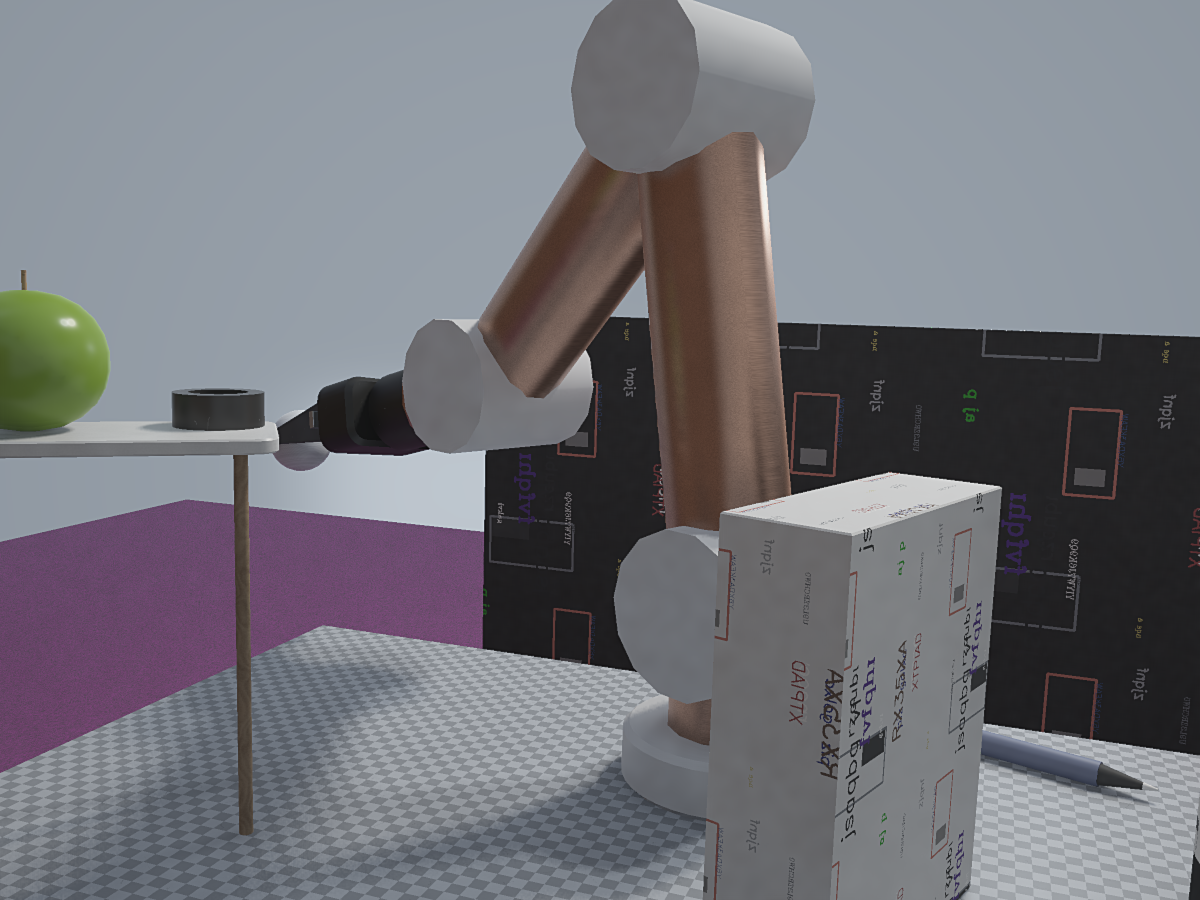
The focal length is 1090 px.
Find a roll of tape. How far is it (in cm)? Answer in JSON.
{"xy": [218, 409], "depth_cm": 58.7}
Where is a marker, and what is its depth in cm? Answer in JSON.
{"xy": [1057, 762], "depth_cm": 69.0}
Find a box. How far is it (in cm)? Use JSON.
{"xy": [850, 691], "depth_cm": 42.1}
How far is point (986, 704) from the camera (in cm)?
111.8
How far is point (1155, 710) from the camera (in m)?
1.064
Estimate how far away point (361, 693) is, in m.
0.805
